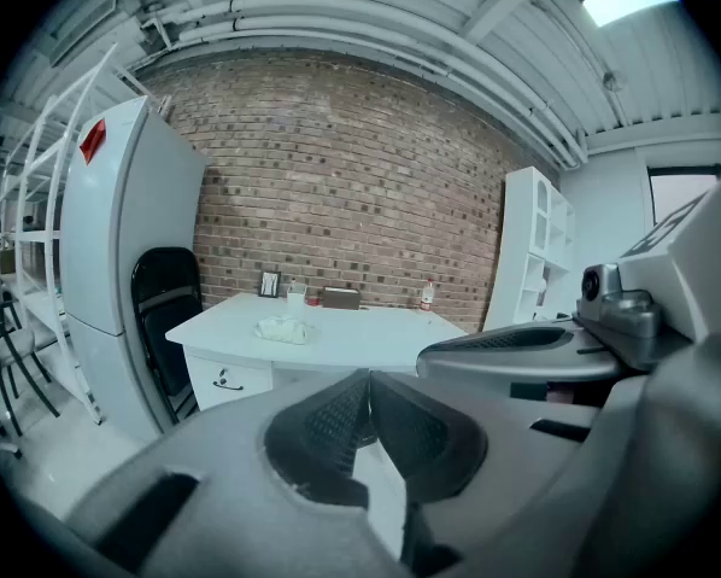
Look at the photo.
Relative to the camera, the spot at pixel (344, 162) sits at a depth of 36.5 in.
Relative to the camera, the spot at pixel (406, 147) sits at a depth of 38.2 in.
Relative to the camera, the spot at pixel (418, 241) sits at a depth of 43.9 in.
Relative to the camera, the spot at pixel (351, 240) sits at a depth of 40.7 in.
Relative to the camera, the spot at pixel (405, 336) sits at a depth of 29.1 in.
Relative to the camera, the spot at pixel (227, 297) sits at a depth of 37.6 in.
